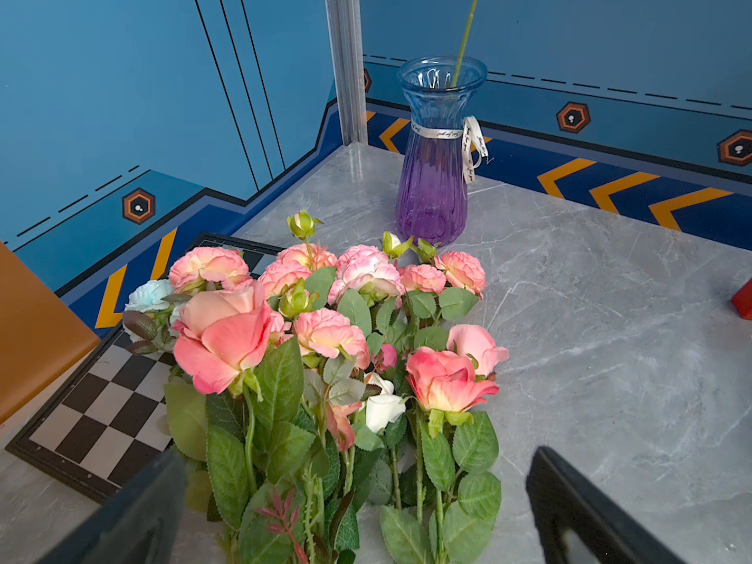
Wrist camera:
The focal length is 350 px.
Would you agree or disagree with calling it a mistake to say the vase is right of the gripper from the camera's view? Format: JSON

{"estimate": "disagree"}

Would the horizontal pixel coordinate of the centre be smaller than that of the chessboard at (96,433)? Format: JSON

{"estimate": "no"}

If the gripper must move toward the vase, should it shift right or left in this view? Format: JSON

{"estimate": "right"}

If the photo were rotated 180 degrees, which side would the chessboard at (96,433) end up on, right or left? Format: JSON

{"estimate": "right"}

